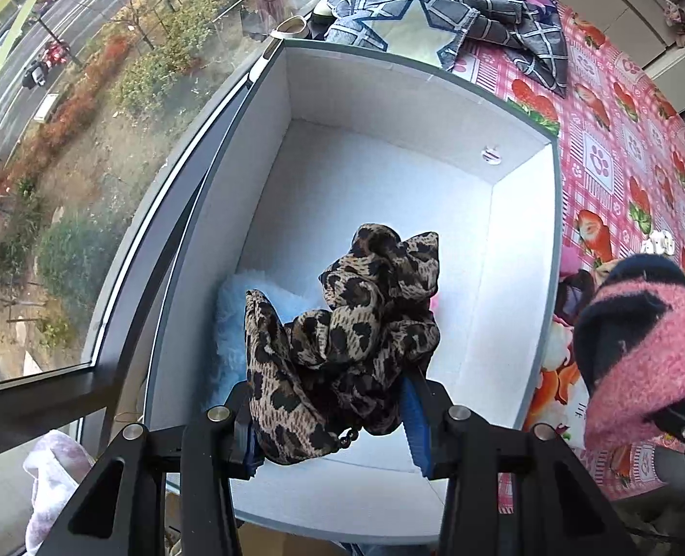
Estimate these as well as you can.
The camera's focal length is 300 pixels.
Query: Find the real distance, not the image one, between the leopard-print scrunchie at (x=345, y=338) and the open white box at (x=515, y=251). (in millimetres) Tell me briefly.
Result: About 173 millimetres.
Query: Check whether the distance from the camera to the leopard-print scrunchie at (x=345, y=338) is below 180 millimetres.
Result: yes
Query: How far away from the viewer does point (x=449, y=202) sit? (in millimetres) Answer in a sentence.
Result: I'd estimate 241 millimetres.
Query: Pick the farther one: point (x=345, y=340) or the open white box at (x=515, y=251). Answer in a sentence.
Result: The open white box at (x=515, y=251) is further away.
